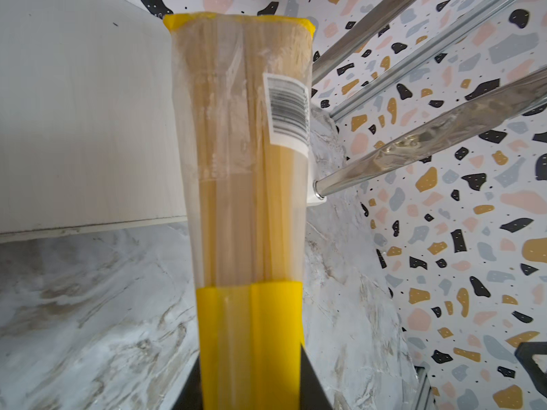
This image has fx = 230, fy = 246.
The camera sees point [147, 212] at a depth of 16.6 cm.
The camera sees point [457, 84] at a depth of 60.0 cm.
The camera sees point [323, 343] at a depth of 36.6 cm.
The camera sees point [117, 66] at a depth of 18.3 cm.
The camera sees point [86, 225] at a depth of 13.6 cm.
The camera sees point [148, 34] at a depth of 21.6 cm.
